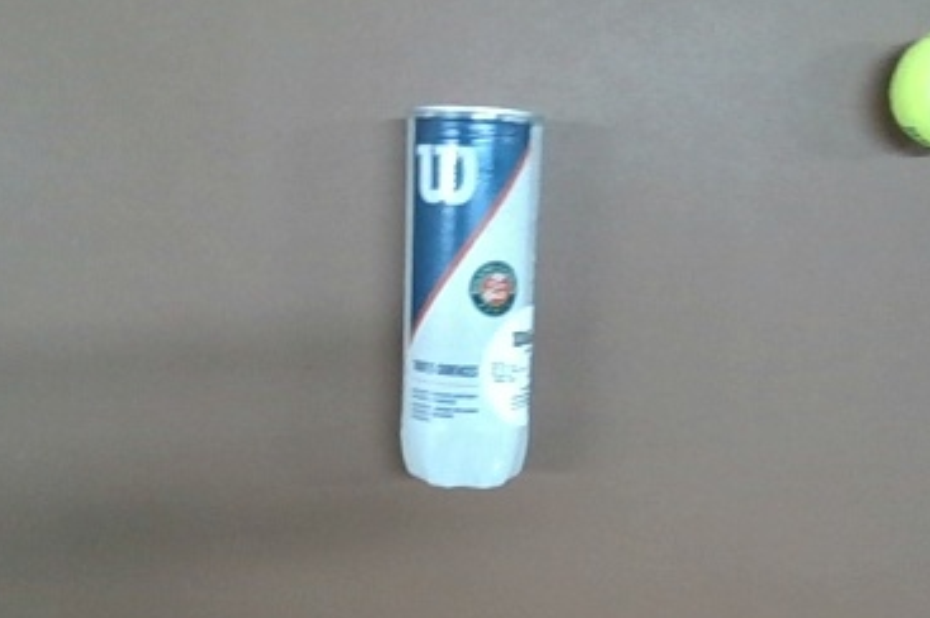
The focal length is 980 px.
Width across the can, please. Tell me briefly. Just about 7.0 cm.
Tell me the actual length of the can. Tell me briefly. I'd put the can at 20.5 cm.
